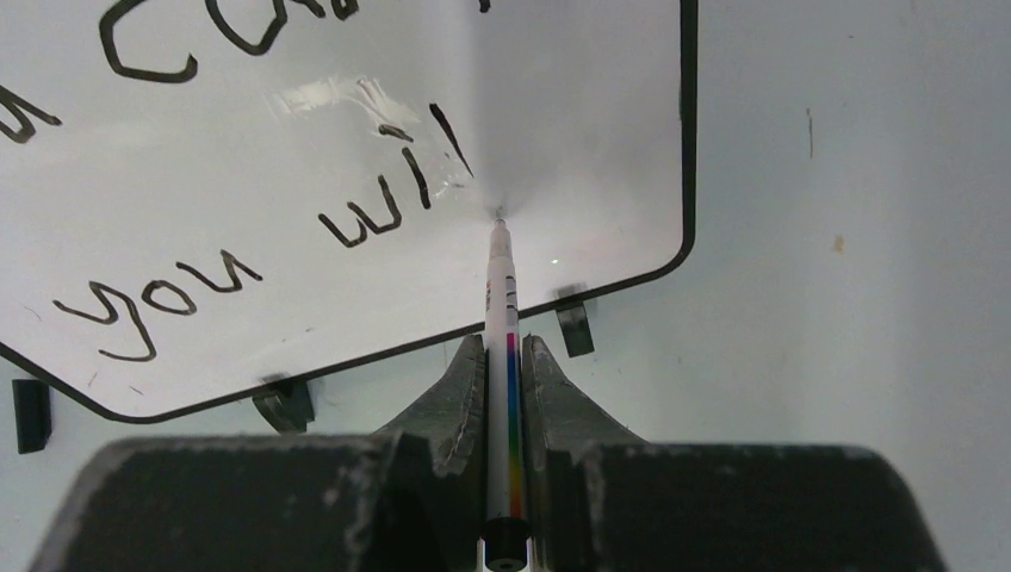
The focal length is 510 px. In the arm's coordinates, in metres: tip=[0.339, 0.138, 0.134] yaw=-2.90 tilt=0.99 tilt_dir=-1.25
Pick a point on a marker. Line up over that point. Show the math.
Marker: pixel (507, 529)
Going straight down, the gripper lands at: (507, 346)
Offset right in the picture ≈ 0.007 m
Offset up in the picture ≈ -0.030 m
Picture right, in the arm's axes = (cos(yaw), sin(yaw)) = (cos(-2.90), sin(-2.90)) = (-0.971, -0.239)
Picture up, in the arm's axes = (-sin(yaw), cos(yaw)) = (0.239, -0.971)
Move = offset right × picture right + offset up × picture up = 0.007 × (-0.971, -0.239) + (-0.030) × (0.239, -0.971) = (-0.014, 0.027) m
Goal = tip + move = (0.339, 0.138) + (-0.014, 0.027) = (0.325, 0.165) m
Distance to move = √((-0.014)² + 0.027²) = 0.030 m
Lined up before the move (within 0.02 m)? 0.030 ≥ 0.02, so no
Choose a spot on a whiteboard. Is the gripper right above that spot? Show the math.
Whiteboard: pixel (268, 151)
Going straight down, the gripper lands at: (507, 346)
Offset right in the picture ≈ -0.083 m
Offset up in the picture ≈ 0.065 m
Picture right, in the arm's axes = (cos(yaw), sin(yaw)) = (cos(-2.90), sin(-2.90)) = (-0.971, -0.239)
Picture up, in the arm's axes = (-sin(yaw), cos(yaw)) = (0.239, -0.971)
Move = offset right × picture right + offset up × picture up = -0.083 × (-0.971, -0.239) + 0.065 × (0.239, -0.971) = (0.096, -0.043) m
Goal = tip + move = (0.339, 0.138) + (0.096, -0.043) = (0.435, 0.095) m
Distance to move = √(0.096² + (-0.043)²) = 0.105 m
Lined up (within 0.02 m)? 0.105 ≥ 0.02, so no
